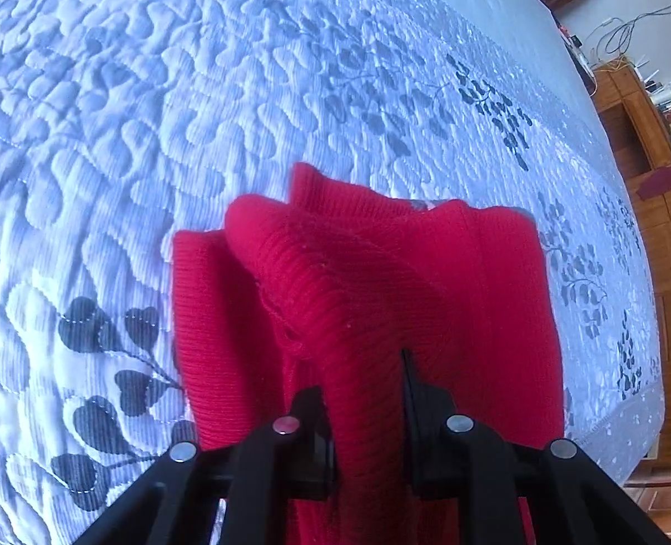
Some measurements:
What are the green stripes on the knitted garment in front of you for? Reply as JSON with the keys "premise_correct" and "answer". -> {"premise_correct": false, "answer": "The knitted garment has no green stripes; it is plain red."}
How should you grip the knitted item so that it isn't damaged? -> Pinch a thick fold of the knit gently and lift slowly so the fabric doesn't snag or stretch.
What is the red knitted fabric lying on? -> a quilted bedspread
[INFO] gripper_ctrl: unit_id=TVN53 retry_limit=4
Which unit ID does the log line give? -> TVN53
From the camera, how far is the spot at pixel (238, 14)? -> Its depth is about 7 inches.
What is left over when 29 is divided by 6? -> The remainder is 5, because 6 times 4 is 24.
